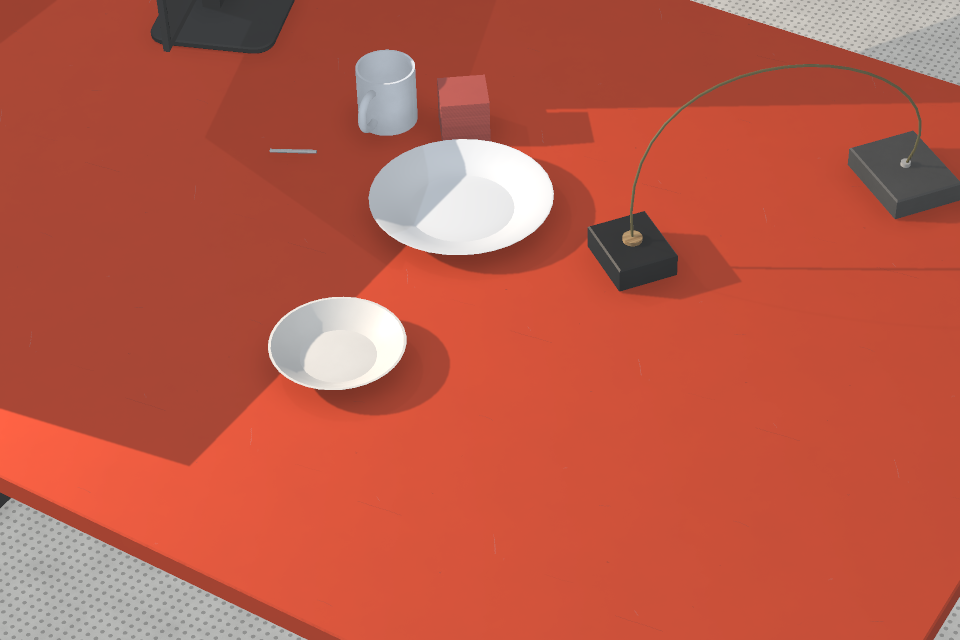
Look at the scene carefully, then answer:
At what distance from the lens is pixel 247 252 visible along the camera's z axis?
2.751m

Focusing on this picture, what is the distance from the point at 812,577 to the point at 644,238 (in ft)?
1.716

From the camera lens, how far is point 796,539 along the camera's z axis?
2.388 metres

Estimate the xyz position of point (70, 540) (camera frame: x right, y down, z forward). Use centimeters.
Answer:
(-65.0, 35.0, 367.2)

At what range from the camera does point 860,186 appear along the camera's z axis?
2.818 meters

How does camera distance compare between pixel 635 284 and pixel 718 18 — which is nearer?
pixel 635 284

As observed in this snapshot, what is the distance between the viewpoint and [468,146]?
9.391 feet

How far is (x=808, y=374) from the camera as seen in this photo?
2572 millimetres

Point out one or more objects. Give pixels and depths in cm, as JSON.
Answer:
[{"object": "block", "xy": [464, 108], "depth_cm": 286.3}]

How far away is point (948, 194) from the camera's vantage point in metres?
2.776

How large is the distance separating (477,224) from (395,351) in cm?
25.5

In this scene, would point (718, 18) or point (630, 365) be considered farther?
point (718, 18)

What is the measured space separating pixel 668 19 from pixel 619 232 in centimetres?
49.2

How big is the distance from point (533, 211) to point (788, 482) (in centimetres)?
51.5

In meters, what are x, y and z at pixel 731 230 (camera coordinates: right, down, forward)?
(0.300, -0.107, 2.761)

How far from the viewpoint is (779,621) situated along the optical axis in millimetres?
2306

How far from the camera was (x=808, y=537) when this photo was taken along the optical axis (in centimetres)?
238.9

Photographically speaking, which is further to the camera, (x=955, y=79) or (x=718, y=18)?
(x=955, y=79)
